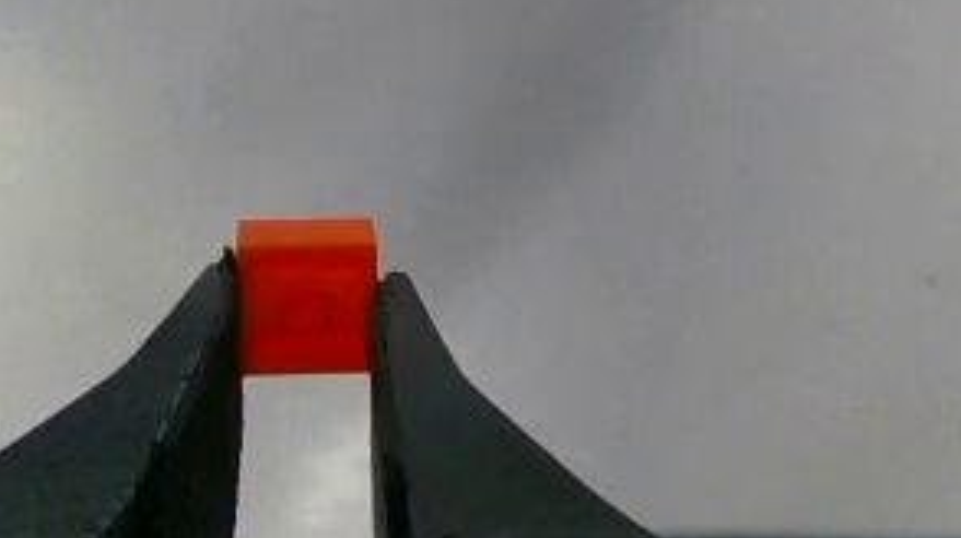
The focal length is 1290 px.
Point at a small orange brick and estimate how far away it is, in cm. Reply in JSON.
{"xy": [309, 270], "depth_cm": 15.0}
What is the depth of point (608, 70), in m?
0.26
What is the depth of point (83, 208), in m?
0.25
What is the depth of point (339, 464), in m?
0.26
